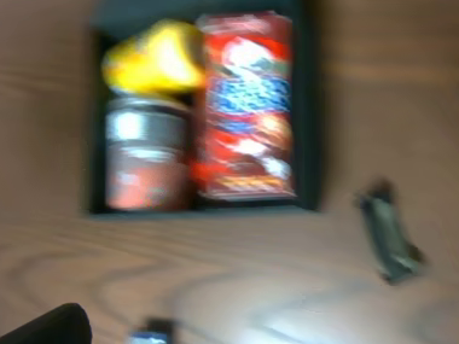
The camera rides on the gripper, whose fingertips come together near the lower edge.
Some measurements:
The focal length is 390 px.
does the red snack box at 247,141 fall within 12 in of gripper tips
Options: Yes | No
Yes
